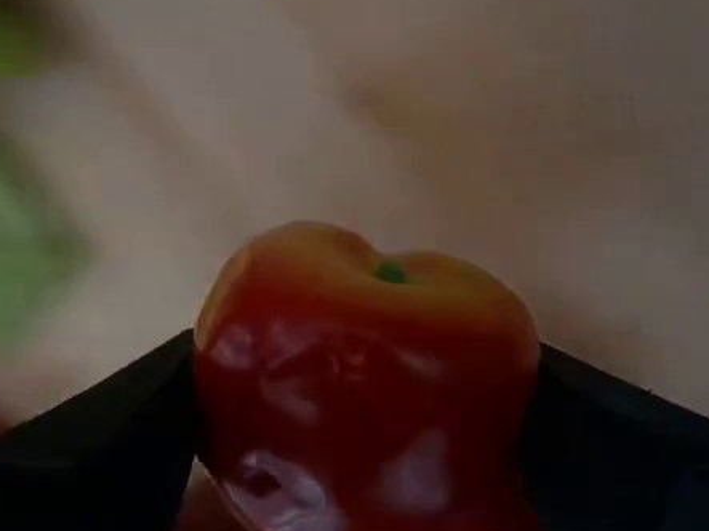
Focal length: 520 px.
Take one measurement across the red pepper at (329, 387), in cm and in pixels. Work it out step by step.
True size ≈ 5.5 cm
Edges: (199, 390), (533, 384)
Size in pixels = √((533 − 199)² + (390 − 384)²) = 334 px
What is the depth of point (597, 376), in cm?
8.3
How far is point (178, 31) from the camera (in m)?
0.146
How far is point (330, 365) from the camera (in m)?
0.077
